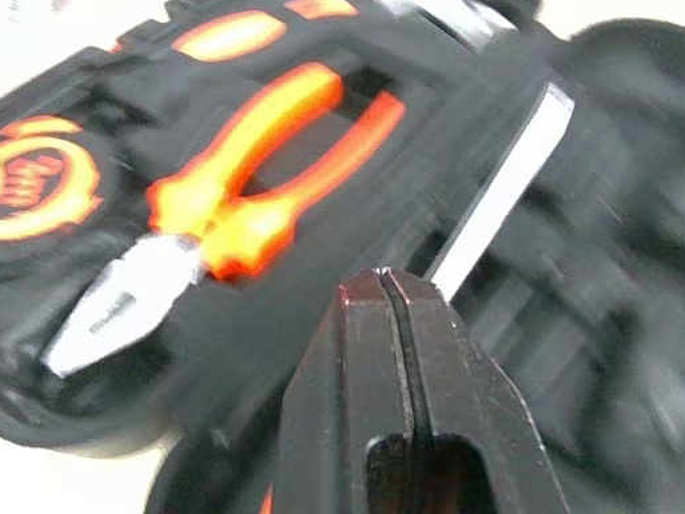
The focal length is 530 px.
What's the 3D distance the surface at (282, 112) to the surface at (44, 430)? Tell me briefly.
Looks like 11.5 cm.

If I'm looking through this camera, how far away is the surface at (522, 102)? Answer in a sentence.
It's about 18.4 cm away.

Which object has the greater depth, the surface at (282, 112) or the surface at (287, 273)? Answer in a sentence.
That would be the surface at (282, 112).

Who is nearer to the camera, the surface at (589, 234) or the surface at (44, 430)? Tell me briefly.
The surface at (44, 430), it seems.

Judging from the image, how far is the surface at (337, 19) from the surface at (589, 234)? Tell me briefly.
Around 12.1 cm.

